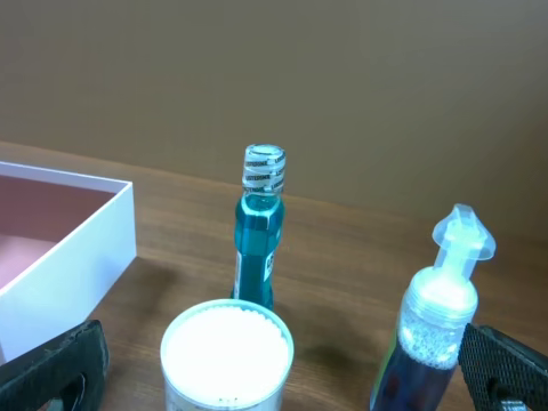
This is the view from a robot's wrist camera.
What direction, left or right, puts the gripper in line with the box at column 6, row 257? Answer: left
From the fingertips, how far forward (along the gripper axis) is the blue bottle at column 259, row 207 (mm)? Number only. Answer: 177
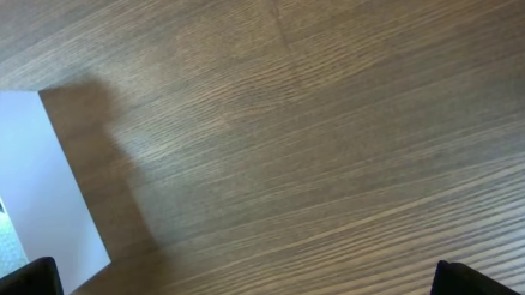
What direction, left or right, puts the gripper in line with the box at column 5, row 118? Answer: left
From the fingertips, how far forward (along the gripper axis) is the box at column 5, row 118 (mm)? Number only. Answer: 242
